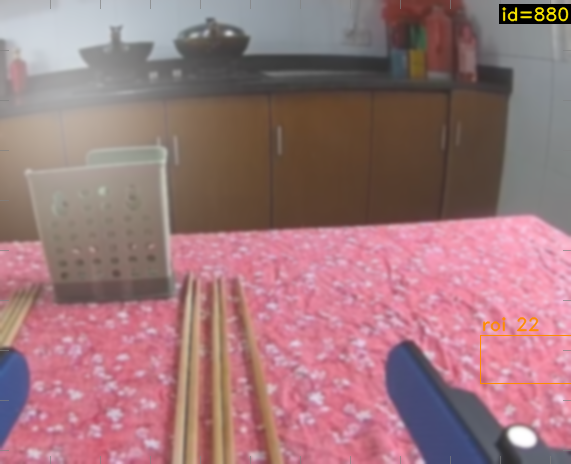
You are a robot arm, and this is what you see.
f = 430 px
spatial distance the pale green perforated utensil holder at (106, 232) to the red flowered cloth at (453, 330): 35 cm
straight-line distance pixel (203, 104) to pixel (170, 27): 67 cm
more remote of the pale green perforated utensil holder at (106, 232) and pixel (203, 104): Pixel (203, 104)
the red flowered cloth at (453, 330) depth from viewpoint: 38 cm
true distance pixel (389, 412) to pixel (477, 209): 190 cm
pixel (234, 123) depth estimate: 152 cm
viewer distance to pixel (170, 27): 182 cm
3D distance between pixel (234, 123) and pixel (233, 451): 139 cm
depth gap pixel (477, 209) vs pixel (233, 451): 171 cm
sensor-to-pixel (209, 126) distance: 150 cm
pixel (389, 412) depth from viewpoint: 29 cm
